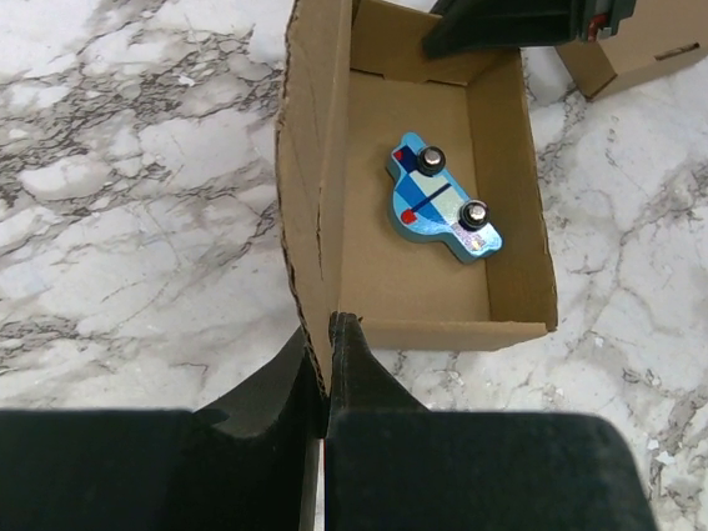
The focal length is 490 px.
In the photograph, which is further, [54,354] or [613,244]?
[613,244]

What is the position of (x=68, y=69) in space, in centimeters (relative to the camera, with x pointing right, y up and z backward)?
(-15.2, 10.4, -25.7)

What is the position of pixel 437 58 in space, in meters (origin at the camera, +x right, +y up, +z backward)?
(0.049, 0.122, -0.286)

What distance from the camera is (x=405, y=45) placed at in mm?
283

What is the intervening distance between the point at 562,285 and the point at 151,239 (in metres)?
0.241

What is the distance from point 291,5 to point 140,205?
16.1cm

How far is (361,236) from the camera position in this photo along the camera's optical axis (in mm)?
269

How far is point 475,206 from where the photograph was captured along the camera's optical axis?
0.263m

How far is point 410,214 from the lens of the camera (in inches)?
10.33

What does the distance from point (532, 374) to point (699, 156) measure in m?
0.233

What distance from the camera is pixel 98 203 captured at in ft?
0.800

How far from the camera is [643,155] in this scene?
35.4 centimetres

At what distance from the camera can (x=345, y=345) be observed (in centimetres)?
11.3

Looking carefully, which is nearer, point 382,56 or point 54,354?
point 54,354

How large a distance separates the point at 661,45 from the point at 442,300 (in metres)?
0.251

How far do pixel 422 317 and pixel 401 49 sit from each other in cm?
15.7

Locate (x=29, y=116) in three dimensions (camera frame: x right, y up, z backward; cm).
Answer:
(-16.5, 7.5, -24.6)

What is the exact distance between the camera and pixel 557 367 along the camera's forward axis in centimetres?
28.9

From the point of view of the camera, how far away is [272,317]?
252 mm

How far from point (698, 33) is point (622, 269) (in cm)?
19.2

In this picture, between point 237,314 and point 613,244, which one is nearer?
point 237,314

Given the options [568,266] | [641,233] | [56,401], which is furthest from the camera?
[641,233]

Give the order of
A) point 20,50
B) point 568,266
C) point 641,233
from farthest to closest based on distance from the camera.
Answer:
point 641,233 > point 568,266 > point 20,50
